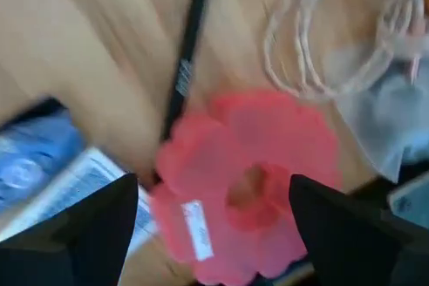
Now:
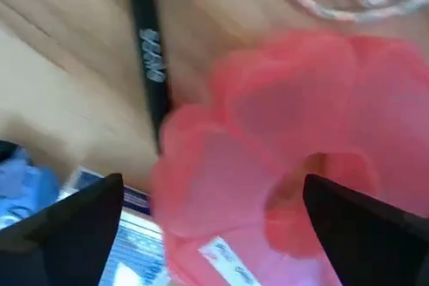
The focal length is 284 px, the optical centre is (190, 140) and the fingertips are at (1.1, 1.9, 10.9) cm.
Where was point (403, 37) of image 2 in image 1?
[317, 112]
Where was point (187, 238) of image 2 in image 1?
[176, 194]
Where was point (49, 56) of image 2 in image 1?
[113, 53]
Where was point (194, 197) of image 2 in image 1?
[193, 164]
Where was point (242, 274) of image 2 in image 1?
[202, 234]
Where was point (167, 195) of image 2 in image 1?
[175, 161]
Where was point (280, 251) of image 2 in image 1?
[232, 225]
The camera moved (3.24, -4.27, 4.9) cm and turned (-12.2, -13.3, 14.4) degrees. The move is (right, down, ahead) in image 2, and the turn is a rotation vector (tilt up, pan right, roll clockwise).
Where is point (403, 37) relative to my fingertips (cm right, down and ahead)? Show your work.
In image 1: (317, 112)
Lens distortion: small
Without the rotation = (317, 112) rotated by (12.2, 13.3, -14.4) degrees = (396, -8)
Parallax in y = -8 - 37 = -45 px
Pixels from centre = -8 - 140 = -148 px
Depth = (focal length * move down - pixels from centre * move ahead) / parallax = (284 * (-4.27) - (-148) * 4.9) / (-45) = (-1212.68 - (-725.2)) / (-45) = -487.48 / (-45) = 10.8 cm
Right of the camera = (x - centre x) * depth / focal length = (403 - 190) * 10.8 / 284 = 8.1 cm
Down from the camera = (y - centre y) * depth / focal length = (37 - 140) * 10.8 / 284 = -3.9 cm
Offset = (right, down, depth) - fingertips = (8.1, -3.9, 10.8) - (1.1, 1.9, 10.9) = (7.0, -5.8, -0.1) cm
Between the fingers? no
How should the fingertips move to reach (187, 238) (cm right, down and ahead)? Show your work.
In image 1: (176, 194)
Lens distortion: small
Without the rotation = (176, 194) rotated by (12.2, 13.3, -14.4) degrees = (248, 127)
Parallax in y = 127 - 238 = -111 px
Pixels from centre = 127 - 140 = -13 px
Depth = (focal length * move down - pixels from centre * move ahead) / parallax = (284 * (-4.27) - (-13) * 4.9) / (-111) = (-1212.68 - (-63.7)) / (-111) = -1148.98 / (-111) = 10.4 cm
Right of the camera = (x - centre x) * depth / focal length = (187 - 190) * 10.4 / 284 = -0.1 cm
Down from the camera = (y - centre y) * depth / focal length = (238 - 140) * 10.4 / 284 = 3.6 cm
Offset = (right, down, depth) - fingertips = (-0.1, 3.6, 10.4) - (1.1, 1.9, 10.9) = (-1.2, 1.7, -0.5) cm
Between the fingers? maybe
